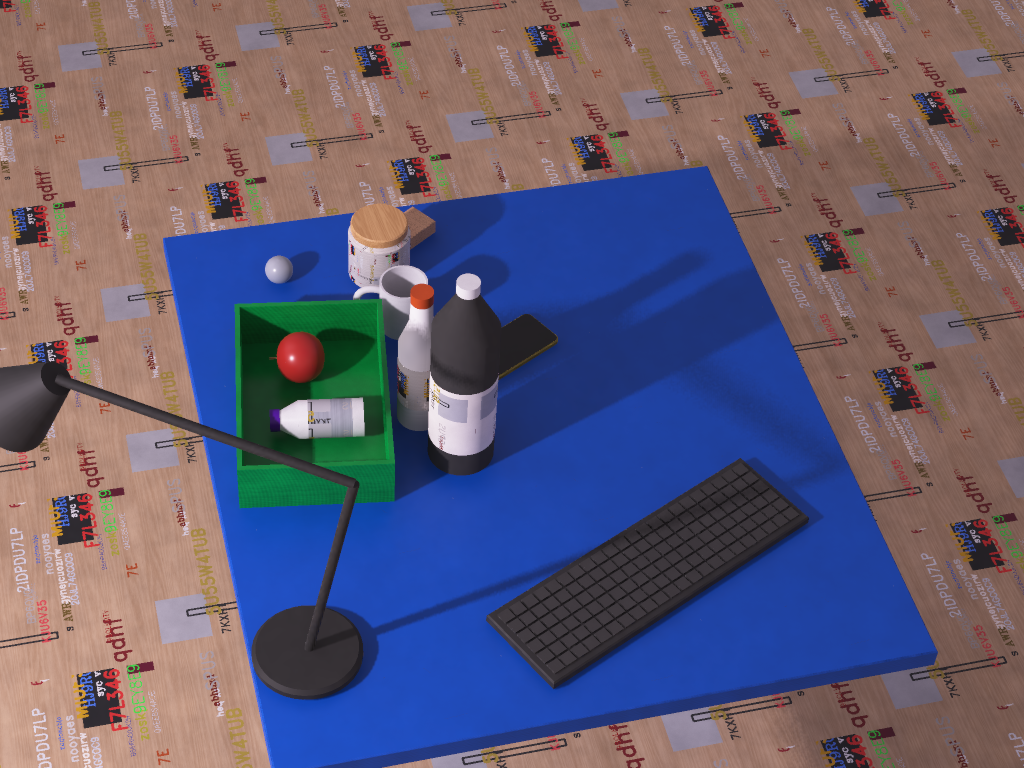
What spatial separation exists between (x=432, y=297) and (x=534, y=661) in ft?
1.574

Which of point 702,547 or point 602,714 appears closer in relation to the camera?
point 602,714

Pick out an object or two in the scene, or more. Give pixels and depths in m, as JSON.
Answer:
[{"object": "bottle", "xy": [463, 381], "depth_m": 2.678}]

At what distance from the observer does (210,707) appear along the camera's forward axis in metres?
3.430

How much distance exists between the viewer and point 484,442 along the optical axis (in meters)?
2.779

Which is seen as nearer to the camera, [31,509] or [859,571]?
[859,571]

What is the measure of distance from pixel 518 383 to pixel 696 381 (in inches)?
9.71

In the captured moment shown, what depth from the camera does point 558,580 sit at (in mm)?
2676

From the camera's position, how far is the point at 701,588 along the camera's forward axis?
268.4cm

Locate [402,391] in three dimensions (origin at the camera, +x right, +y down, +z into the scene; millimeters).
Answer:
(-145, 10, 2818)

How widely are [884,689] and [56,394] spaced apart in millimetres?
1712

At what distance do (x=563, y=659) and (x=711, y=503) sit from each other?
323 millimetres

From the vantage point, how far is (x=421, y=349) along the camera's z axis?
275.3cm

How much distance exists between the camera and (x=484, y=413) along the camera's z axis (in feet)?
8.975

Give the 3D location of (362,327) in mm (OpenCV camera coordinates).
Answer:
(-207, -78, 2950)

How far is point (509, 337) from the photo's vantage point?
2977 mm

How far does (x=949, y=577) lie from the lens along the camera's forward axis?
3.689 metres

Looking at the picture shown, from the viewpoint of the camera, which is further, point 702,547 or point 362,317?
point 362,317
